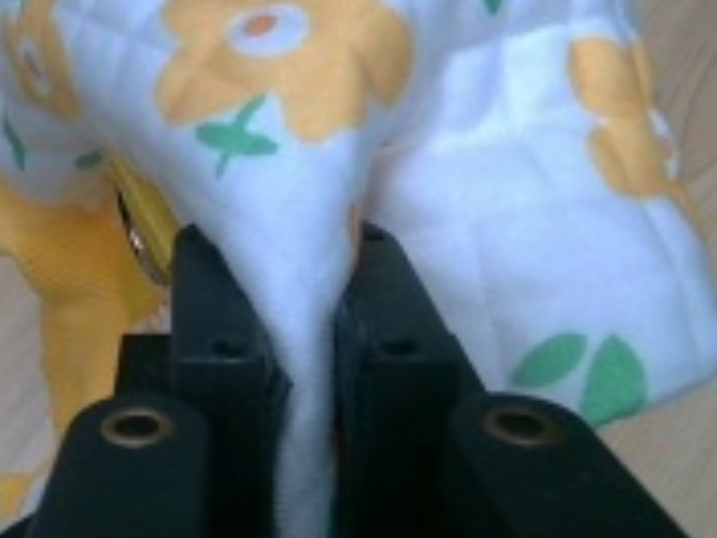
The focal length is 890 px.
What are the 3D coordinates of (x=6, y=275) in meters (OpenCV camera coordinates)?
(-0.121, 0.002, 0.288)

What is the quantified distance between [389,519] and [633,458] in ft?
0.750

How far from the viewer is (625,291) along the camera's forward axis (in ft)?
0.383

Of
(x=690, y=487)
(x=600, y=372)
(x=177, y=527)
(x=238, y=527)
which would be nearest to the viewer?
(x=177, y=527)

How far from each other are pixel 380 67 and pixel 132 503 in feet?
0.190

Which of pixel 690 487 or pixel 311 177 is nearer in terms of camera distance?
pixel 311 177

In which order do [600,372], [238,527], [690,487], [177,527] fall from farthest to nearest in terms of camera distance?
[690,487] > [600,372] > [238,527] > [177,527]

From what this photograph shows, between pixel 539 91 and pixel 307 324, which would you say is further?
pixel 539 91

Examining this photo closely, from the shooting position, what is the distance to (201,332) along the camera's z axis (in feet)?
0.273

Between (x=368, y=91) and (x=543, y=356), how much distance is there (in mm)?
39

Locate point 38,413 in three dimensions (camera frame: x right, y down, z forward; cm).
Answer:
(-10.4, 4.8, 27.7)

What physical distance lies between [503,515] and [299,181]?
41mm

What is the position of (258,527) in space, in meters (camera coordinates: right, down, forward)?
(-0.010, 0.024, 0.084)

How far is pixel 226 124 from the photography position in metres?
0.095

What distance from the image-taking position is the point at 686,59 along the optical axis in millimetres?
339

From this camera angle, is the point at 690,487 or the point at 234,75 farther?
the point at 690,487

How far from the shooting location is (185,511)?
0.205 ft

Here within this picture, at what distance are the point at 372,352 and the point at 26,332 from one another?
0.761 ft

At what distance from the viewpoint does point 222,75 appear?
0.321 feet

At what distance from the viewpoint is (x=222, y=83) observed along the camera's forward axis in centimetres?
9.7

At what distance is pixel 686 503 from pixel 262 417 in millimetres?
246

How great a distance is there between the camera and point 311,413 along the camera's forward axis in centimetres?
9.0

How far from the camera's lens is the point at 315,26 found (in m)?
0.098
